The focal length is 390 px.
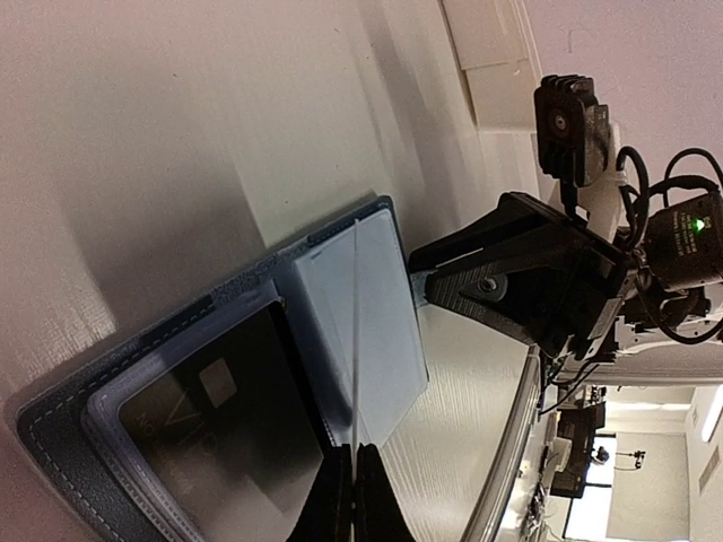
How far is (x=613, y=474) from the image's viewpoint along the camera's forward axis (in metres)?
3.748

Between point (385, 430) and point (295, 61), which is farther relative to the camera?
point (385, 430)

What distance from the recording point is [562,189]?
18.9 cm

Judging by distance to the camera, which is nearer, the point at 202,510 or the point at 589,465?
the point at 202,510

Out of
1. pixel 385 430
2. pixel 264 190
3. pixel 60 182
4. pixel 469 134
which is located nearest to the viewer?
pixel 60 182

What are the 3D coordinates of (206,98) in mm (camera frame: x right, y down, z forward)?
(-41, -47, 98)

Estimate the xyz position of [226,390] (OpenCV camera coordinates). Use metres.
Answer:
(-0.033, 0.033, 0.096)

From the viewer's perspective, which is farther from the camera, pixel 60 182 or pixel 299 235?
pixel 299 235

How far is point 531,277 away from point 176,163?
0.177 m

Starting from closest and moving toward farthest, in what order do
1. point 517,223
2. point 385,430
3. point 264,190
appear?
point 264,190
point 385,430
point 517,223

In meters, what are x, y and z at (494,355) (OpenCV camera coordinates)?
(0.138, 0.087, 0.347)

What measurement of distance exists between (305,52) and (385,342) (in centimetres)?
11.9

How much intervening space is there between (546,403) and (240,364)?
2.442 ft

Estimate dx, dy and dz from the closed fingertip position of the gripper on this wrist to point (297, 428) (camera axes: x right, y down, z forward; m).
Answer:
(-0.017, 0.001, 0.024)

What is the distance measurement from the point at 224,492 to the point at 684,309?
0.314 metres

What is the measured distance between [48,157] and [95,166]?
0.012m

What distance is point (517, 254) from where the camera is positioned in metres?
0.175

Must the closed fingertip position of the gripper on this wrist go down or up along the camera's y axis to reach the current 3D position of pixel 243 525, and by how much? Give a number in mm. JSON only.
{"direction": "down", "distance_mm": 27}

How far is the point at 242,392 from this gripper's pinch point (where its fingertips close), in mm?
35

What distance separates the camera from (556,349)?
0.609ft

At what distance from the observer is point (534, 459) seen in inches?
23.82

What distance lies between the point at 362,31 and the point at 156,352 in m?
0.169

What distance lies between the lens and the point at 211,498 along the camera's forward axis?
3.45 inches

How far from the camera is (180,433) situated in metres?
0.082

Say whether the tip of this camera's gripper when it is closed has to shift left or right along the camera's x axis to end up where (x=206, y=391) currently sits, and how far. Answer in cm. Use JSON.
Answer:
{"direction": "left", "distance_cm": 3.7}

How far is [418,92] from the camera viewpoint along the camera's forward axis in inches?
8.54

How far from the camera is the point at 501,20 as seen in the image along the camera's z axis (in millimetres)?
255
